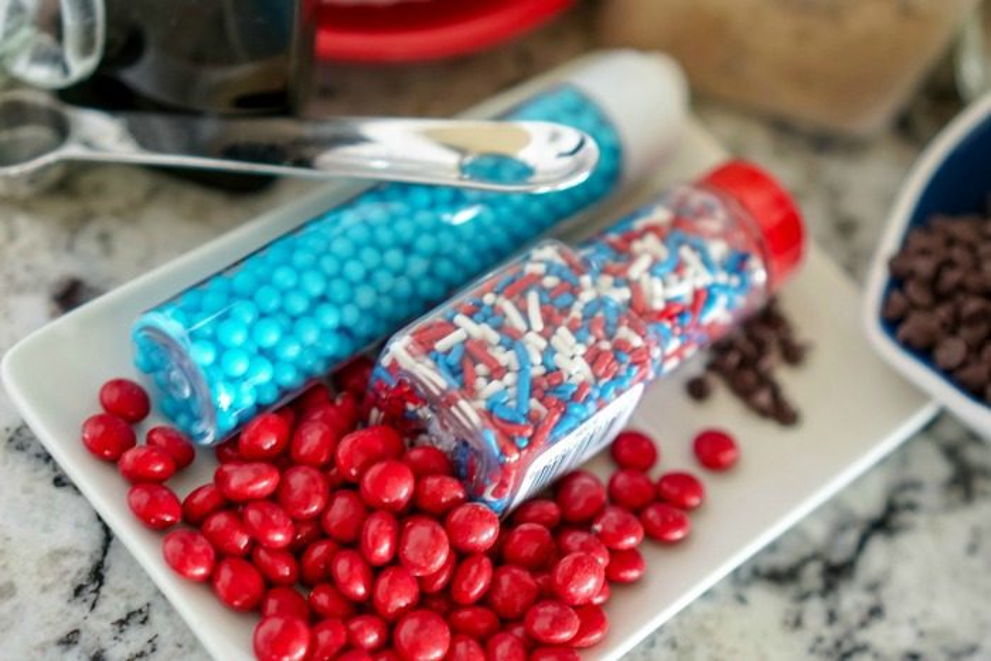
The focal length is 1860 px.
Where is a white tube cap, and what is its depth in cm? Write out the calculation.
Position in the image: (637, 104)
Endpoints: (612, 51), (666, 160)
Apparent size = sqrt((666 - 612)^2 + (160 - 51)^2) = 122 px
Physical size ≈ 2.9 cm
Depth = focal length * physical size / apparent size = 1860 * 2.9 / 122 = 44.2 cm
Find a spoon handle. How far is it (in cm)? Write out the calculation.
Position in the image: (347, 147)
Endpoints: (75, 135), (598, 156)
Apparent size = sqrt((598 - 75)^2 + (156 - 135)^2) = 523 px
Physical size ≈ 11.6 cm
Depth = focal length * physical size / apparent size = 1860 * 11.6 / 523 = 41.3 cm
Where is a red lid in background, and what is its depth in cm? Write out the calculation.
Position in the image: (765, 214)
Endpoints: (732, 162), (797, 265)
Apparent size = sqrt((797 - 732)^2 + (265 - 162)^2) = 122 px
Physical size ≈ 2.8 cm
Depth = focal length * physical size / apparent size = 1860 * 2.8 / 122 = 42.7 cm
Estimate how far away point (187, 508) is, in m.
0.383
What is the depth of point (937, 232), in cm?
43.8
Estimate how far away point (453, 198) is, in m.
0.424
